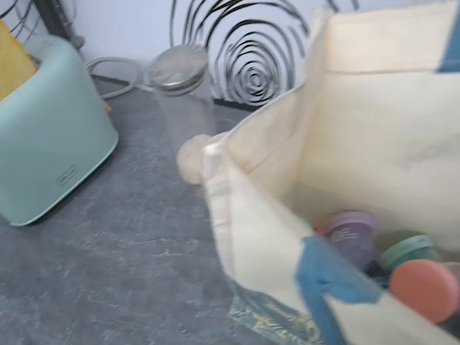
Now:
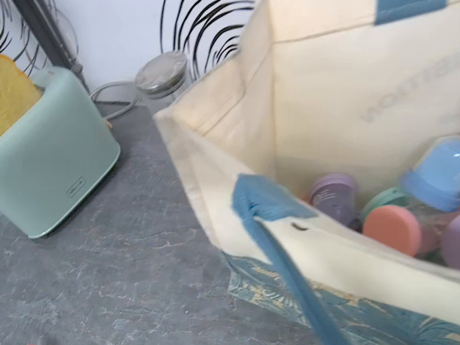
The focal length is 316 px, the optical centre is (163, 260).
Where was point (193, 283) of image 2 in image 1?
[192, 300]
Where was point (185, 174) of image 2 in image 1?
[219, 210]
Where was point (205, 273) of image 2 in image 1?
[205, 290]
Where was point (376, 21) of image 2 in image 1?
[439, 69]
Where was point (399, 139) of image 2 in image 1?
[435, 192]
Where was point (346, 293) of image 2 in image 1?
out of view
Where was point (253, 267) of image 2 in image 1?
[267, 303]
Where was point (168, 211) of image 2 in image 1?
[168, 215]
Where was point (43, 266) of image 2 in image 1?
[26, 258]
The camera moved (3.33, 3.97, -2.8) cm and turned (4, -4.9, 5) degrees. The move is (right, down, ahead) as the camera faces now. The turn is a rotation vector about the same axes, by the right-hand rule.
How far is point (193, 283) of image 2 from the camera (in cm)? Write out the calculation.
In image 1: (192, 300)
Lens distortion: small
Corrected for the turn = (192, 300) rotated by (-4, 4.9, -5) degrees = (224, 319)
Parallax in y = 319 - 283 = 36 px
Pixels from centre = 319 - 260 = 59 px
Depth = (focal length · move down - pixels from centre · move ahead) / parallax = (316 · 3.97 - 59 · (-2.8)) / 36 = (1254.52 - (-165.2)) / 36 = 1419.72 / 36 = 39.4 cm
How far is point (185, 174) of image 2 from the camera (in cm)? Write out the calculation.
In image 1: (219, 210)
Lens distortion: small, but non-square pixels can throw off triangulation
Depth by eye ≈ 23.2 cm
